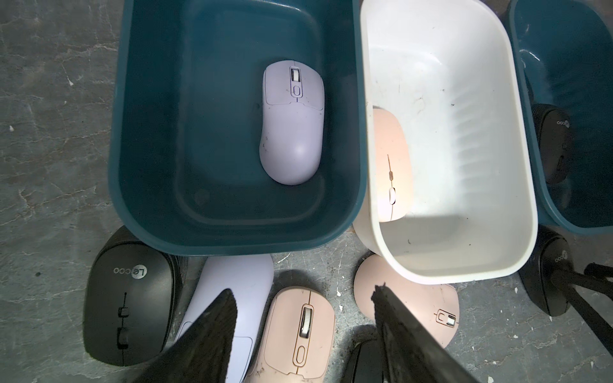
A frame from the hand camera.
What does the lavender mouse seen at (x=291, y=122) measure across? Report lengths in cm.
Around 5 centimetres across.

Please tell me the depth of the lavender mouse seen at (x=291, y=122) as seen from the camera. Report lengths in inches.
Roughly 7 inches.

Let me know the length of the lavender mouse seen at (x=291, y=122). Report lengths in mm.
Around 109 millimetres, longest side.

